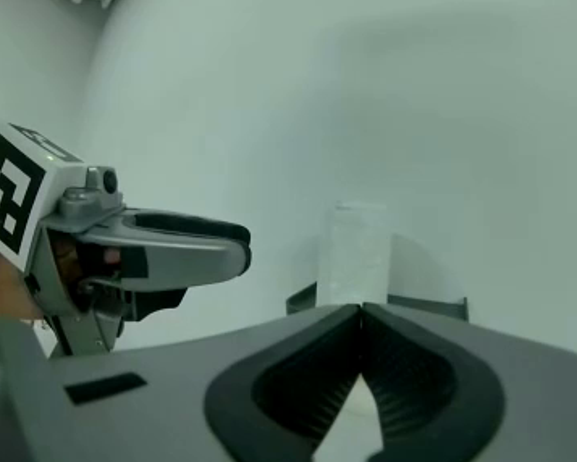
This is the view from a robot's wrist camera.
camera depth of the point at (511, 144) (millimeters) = 164
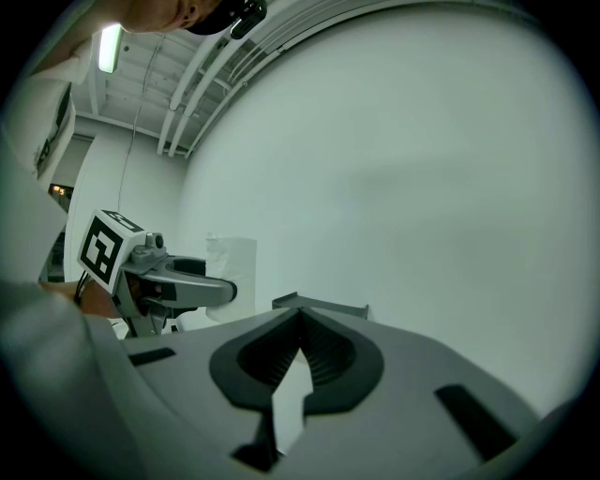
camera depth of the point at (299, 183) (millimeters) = 363
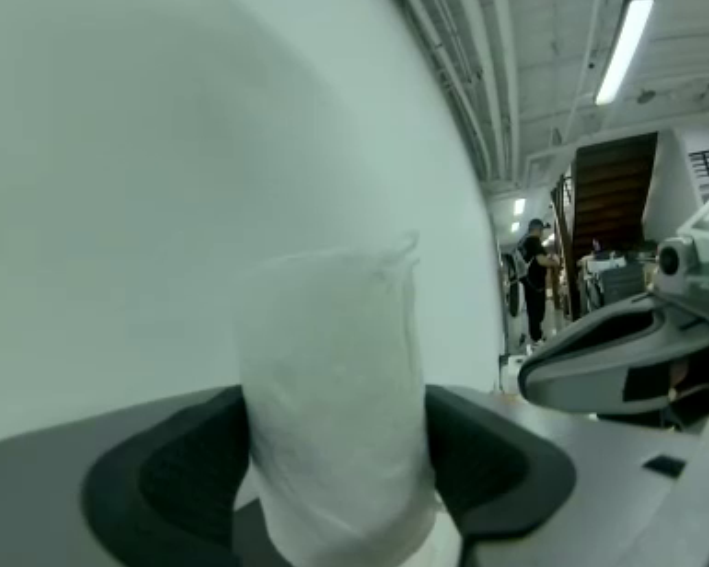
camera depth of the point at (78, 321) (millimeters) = 80
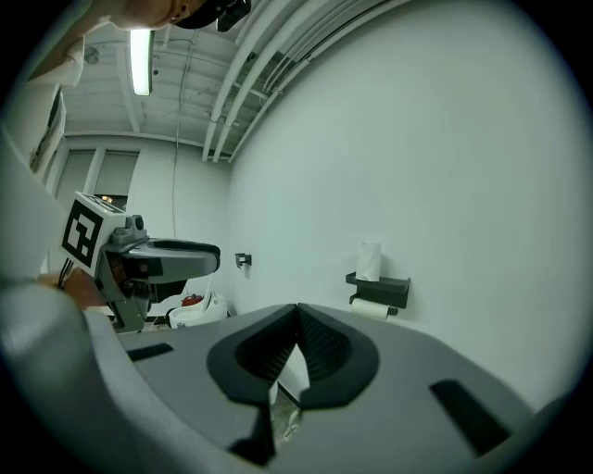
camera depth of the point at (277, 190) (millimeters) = 873
